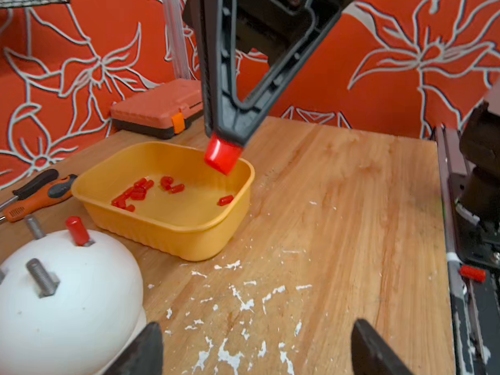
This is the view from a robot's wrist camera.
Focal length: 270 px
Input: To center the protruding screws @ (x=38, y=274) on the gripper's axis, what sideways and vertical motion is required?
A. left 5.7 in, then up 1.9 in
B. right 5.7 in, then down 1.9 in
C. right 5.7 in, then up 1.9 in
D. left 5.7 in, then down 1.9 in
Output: D
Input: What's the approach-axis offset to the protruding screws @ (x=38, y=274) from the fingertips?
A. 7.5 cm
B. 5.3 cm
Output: A
